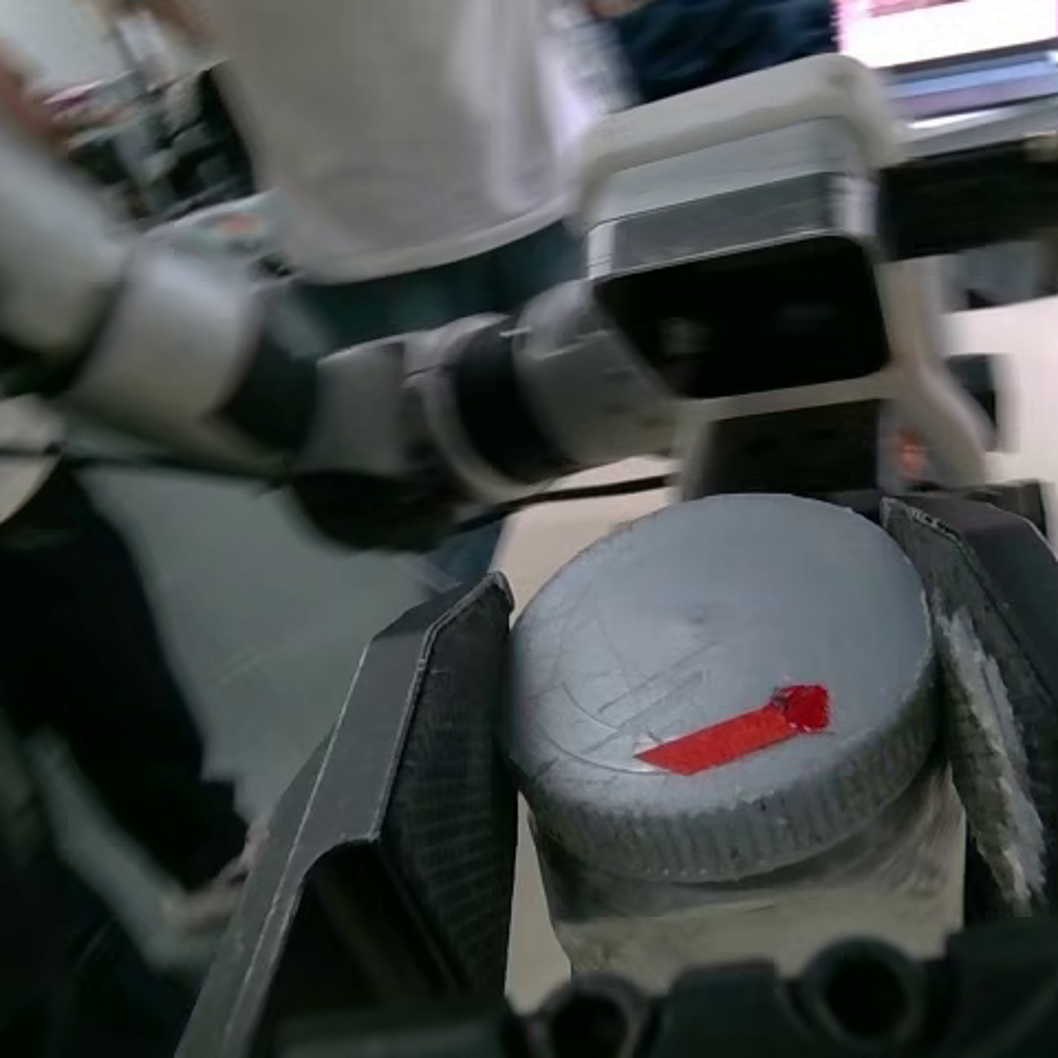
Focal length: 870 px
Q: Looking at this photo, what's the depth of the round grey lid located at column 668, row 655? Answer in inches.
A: 3 inches
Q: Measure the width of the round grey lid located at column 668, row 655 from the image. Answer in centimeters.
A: 4 centimeters
